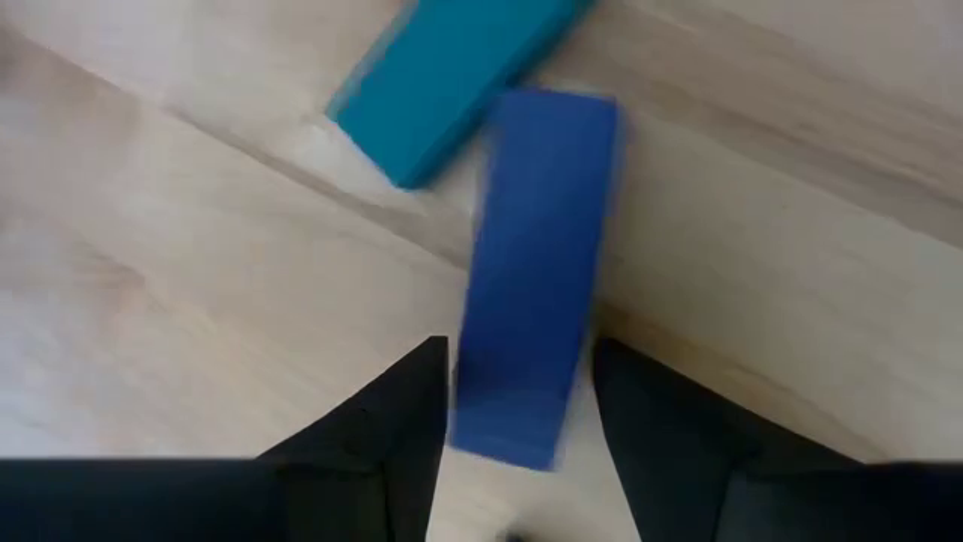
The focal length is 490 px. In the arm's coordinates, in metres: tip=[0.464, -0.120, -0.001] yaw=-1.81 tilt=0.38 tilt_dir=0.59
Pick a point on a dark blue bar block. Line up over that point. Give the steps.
Dark blue bar block: at (534, 271)
Spot straight below the gripper: (530, 361)
Offset right in the picture: about 0.004 m
Offset up in the picture: about 0.022 m
Picture right, in the arm's axes = (cos(yaw), sin(yaw)) = (cos(-1.81), sin(-1.81)) = (-0.237, -0.972)
Picture up, in the arm's axes = (-sin(yaw), cos(yaw)) = (0.972, -0.237)
Move = offset right * picture right + offset up * picture up = 0.004 * (-0.237, -0.972) + 0.022 * (0.972, -0.237) = (0.020, -0.009) m
New position = tip + move = (0.464, -0.120) + (0.020, -0.009) = (0.484, -0.129) m
Distance to move = sqrt(0.020^2 + (-0.009)^2) = 0.022 m
Already lined up (within 0.02 m)? 0.022 >= 0.02, so no
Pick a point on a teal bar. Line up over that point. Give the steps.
Teal bar: at (453, 68)
Spot straight below the gripper: (530, 361)
Offset right in the picture: about -0.013 m
Offset up in the picture: about 0.060 m
Picture right, in the arm's axes = (cos(yaw), sin(yaw)) = (cos(-1.81), sin(-1.81)) = (-0.237, -0.972)
Picture up, in the arm's axes = (-sin(yaw), cos(yaw)) = (0.972, -0.237)
Move = offset right * picture right + offset up * picture up = -0.013 * (-0.237, -0.972) + 0.060 * (0.972, -0.237) = (0.061, -0.002) m
New position = tip + move = (0.464, -0.120) + (0.061, -0.002) = (0.525, -0.122) m
Distance to move = sqrt(0.061^2 + (-0.002)^2) = 0.061 m
Already lined up (within 0.02 m)? 0.061 >= 0.02, so no
